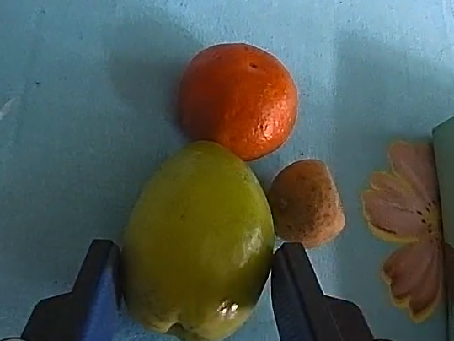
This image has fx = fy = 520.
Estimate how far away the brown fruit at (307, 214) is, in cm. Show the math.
Actual size ≈ 2.6 cm
Opposite edges: (291, 164), (317, 245)
Apparent size = √((317 − 291)² + (245 − 164)²) = 85 px
Depth = focal length × actual size / apparent size = 520 × 2.6 / 85 = 15.9 cm
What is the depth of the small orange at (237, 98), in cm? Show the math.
Actual size ≈ 3.6 cm
Opposite edges: (182, 75), (295, 122)
Apparent size = √((295 − 182)² + (122 − 75)²) = 122 px
Depth = focal length × actual size / apparent size = 520 × 3.6 / 122 = 15.3 cm
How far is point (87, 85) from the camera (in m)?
0.15
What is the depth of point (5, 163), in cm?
13.0
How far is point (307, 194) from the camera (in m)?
0.14
